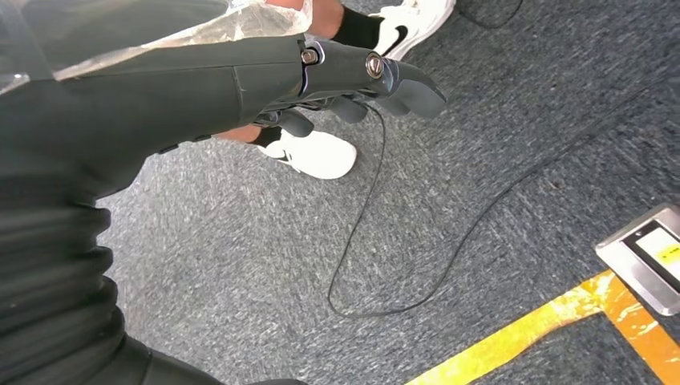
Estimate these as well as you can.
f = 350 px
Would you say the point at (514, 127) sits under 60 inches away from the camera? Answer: yes
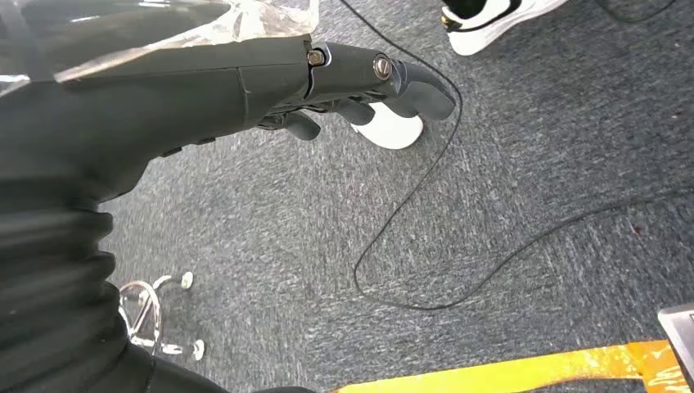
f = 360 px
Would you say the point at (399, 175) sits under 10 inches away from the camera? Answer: no
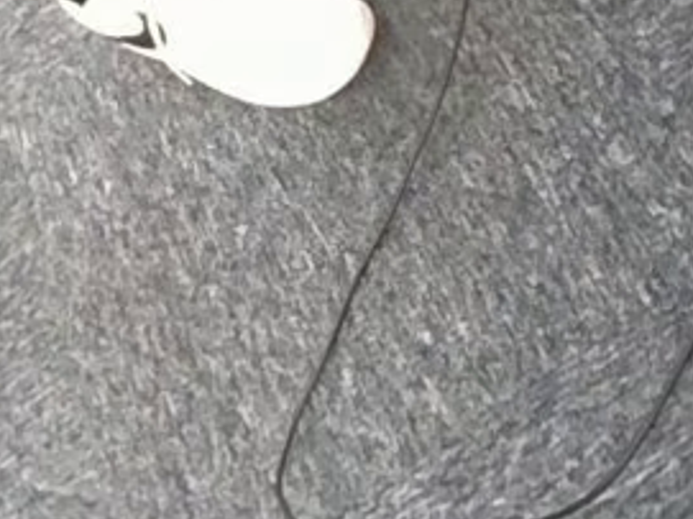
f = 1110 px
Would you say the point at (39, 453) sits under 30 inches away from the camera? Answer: no
